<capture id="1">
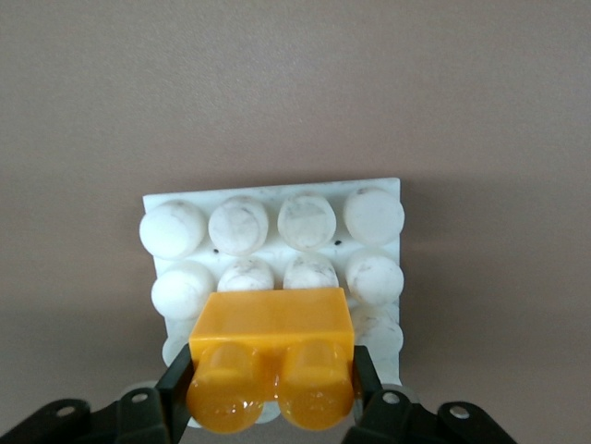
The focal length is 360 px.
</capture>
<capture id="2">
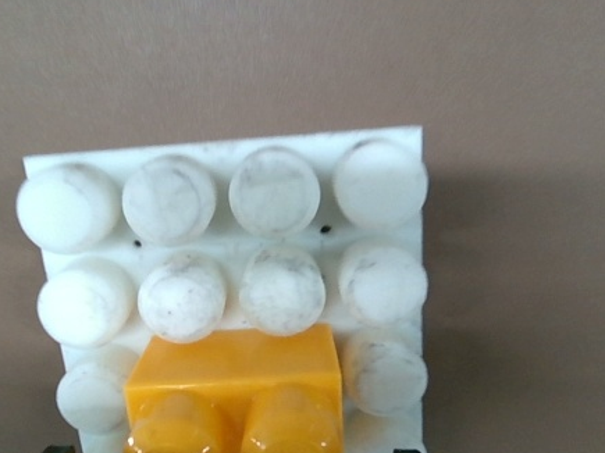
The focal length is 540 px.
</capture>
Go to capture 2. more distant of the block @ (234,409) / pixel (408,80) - Pixel (408,80)
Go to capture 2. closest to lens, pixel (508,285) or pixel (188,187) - Pixel (188,187)
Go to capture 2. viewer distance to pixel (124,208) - 161 mm
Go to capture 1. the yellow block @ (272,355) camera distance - 132 mm
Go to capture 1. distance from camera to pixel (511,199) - 189 mm
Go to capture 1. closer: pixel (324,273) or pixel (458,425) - Pixel (458,425)
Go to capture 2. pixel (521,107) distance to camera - 183 mm
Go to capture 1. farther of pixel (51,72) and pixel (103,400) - Pixel (103,400)
